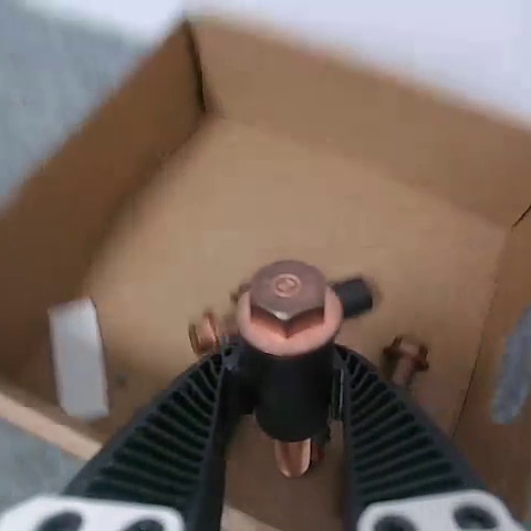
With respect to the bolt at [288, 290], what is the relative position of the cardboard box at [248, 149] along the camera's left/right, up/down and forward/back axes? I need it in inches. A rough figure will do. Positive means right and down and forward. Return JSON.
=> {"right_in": -1, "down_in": -3, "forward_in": 7}
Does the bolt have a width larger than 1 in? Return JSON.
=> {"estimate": false}
